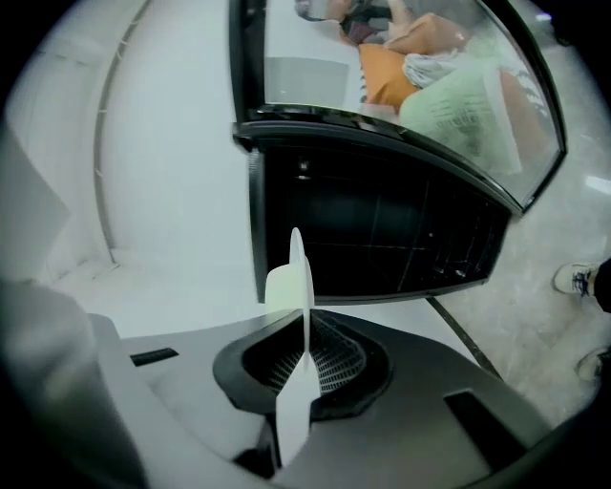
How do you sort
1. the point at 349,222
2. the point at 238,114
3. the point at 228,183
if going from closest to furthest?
the point at 238,114 → the point at 349,222 → the point at 228,183

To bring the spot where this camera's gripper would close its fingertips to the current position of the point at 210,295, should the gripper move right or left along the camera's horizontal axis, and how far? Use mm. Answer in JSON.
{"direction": "left", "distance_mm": 571}

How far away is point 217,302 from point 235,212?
52.0 centimetres

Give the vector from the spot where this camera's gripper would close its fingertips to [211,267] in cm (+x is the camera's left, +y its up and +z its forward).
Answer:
(59.5, -11.0, 71.0)

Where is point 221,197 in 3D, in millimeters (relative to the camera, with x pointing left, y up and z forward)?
(445, 240, 685)

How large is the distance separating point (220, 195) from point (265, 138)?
653mm

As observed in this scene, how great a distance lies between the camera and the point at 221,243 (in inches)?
30.27

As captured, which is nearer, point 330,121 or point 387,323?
point 330,121

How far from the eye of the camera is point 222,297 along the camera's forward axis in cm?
75.6

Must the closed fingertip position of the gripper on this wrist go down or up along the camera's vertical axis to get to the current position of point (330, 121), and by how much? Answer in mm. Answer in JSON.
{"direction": "up", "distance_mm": 219}

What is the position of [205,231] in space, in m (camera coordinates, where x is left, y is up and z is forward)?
(0.586, 0.063, 0.745)

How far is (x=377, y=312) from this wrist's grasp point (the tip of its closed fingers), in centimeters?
85.4

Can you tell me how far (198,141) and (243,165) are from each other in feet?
1.043

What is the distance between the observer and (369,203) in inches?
18.16

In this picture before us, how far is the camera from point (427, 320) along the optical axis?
651 mm

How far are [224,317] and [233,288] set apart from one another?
0.216 meters

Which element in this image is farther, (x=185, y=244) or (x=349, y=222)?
(x=185, y=244)

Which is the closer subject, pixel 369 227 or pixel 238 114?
pixel 238 114

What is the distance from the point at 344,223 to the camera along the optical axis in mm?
490

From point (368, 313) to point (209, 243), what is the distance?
3.364 feet

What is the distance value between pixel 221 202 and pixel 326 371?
32.52 inches

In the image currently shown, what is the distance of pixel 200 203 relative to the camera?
0.690m

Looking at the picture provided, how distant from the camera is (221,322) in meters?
0.606

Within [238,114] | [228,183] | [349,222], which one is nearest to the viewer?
[238,114]

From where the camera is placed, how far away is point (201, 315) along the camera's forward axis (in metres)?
0.615

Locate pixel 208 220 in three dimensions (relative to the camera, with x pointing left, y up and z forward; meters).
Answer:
(0.552, 0.126, 0.723)

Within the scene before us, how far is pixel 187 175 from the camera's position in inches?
24.73
